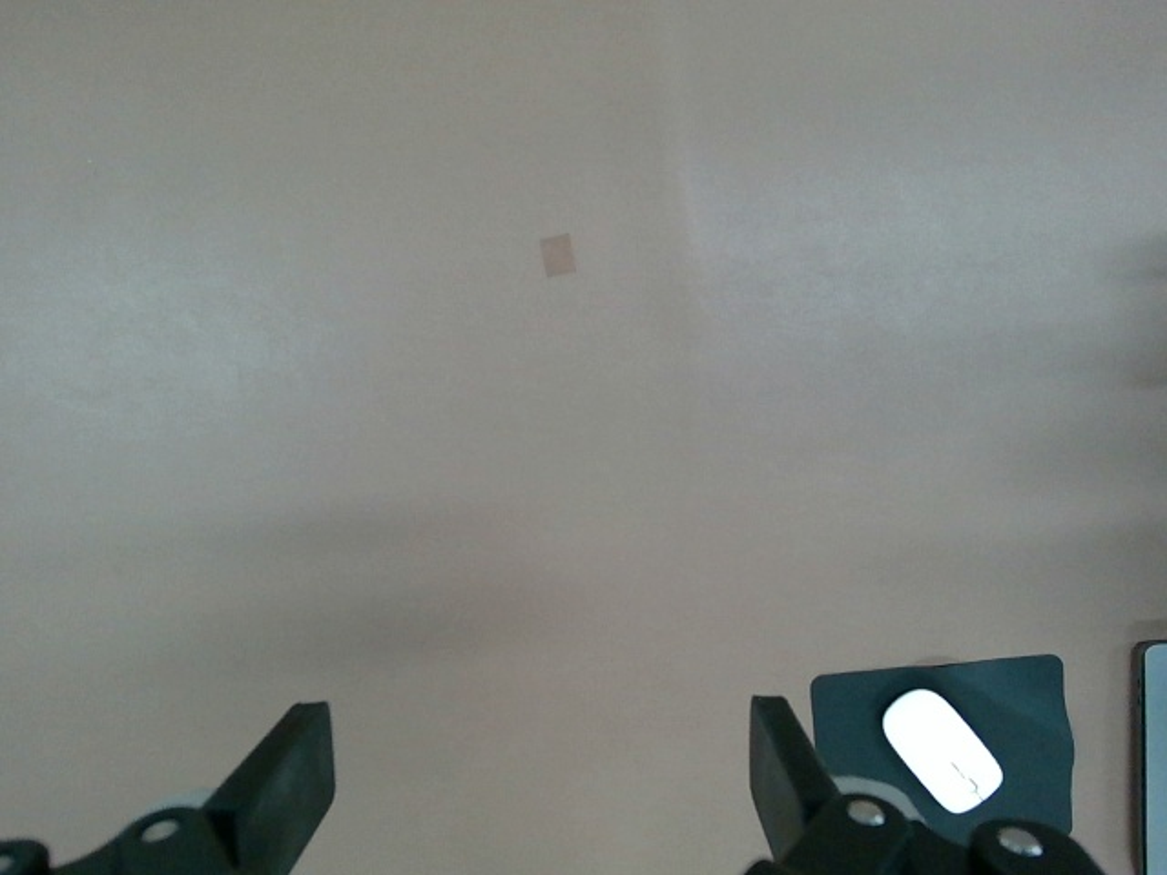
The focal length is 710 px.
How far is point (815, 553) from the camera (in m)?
0.564
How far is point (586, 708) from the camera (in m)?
0.581
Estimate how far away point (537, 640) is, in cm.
57.5
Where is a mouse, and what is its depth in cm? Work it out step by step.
Position in the image: (938, 746)
Opposite edges: (899, 696), (982, 800)
Size in pixels = √((982 - 899)² + (800 - 696)²) = 133 px
Physical size ≈ 10.5 cm
Distance from the camera = focal length · physical size / size in pixels = 710 · 10.5 / 133 = 56.1 cm
